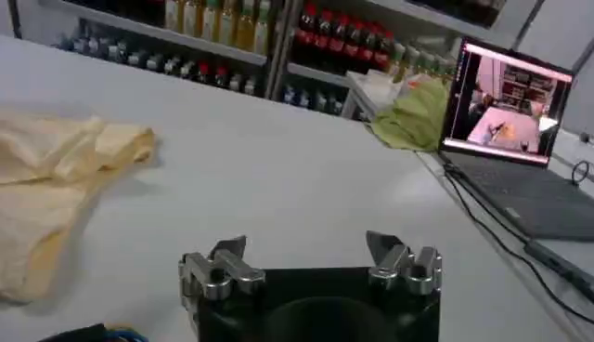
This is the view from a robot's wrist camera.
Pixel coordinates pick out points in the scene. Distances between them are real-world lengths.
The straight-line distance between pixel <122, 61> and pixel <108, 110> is 1072mm.
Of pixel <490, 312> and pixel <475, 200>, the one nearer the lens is pixel <490, 312>.
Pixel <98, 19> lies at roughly 1199mm from the camera.
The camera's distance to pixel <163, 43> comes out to 1457mm.
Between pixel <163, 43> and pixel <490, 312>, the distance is 1623mm.
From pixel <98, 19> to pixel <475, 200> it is 1447mm.
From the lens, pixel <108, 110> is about 448mm away.
